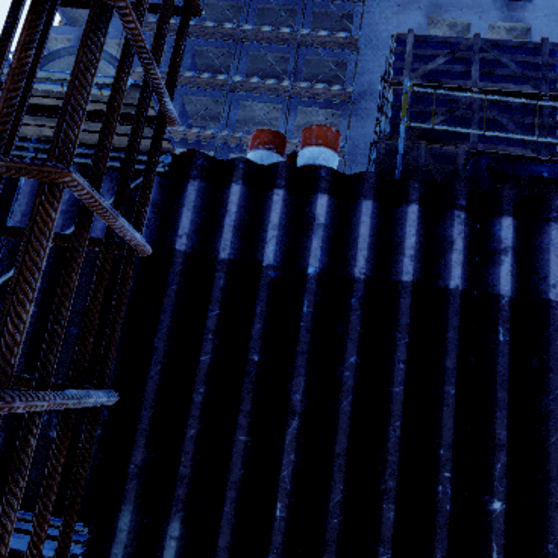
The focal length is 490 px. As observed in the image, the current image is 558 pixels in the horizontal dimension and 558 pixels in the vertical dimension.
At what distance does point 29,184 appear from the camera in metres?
5.61

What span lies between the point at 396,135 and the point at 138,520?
18.2 feet

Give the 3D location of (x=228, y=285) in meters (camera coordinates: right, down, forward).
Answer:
(-0.58, 0.06, 5.33)

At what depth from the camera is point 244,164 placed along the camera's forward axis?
5602 millimetres

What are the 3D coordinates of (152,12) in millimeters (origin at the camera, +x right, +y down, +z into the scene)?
(-412, -862, 1508)

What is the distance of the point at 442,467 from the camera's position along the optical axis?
485 cm

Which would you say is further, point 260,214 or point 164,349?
point 260,214

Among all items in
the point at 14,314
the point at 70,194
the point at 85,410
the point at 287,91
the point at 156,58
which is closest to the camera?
the point at 14,314

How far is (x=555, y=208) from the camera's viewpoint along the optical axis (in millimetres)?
5383

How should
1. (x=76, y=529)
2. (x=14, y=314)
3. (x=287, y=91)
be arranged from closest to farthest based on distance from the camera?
(x=14, y=314), (x=76, y=529), (x=287, y=91)

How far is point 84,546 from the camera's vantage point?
15.9 feet

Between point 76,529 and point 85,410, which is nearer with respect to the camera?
point 76,529

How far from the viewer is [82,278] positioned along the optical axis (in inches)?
210

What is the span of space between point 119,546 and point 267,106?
106ft

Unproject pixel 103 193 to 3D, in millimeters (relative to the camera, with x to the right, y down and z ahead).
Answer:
(-2073, -1018, 5562)

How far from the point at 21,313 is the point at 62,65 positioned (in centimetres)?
731

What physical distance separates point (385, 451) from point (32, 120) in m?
5.05

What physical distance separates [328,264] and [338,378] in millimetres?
1227

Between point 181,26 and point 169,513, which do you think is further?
point 169,513

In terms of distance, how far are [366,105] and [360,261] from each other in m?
29.6

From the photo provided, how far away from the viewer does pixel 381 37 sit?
3326 cm

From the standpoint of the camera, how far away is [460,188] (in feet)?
17.9

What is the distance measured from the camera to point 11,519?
34.7 inches
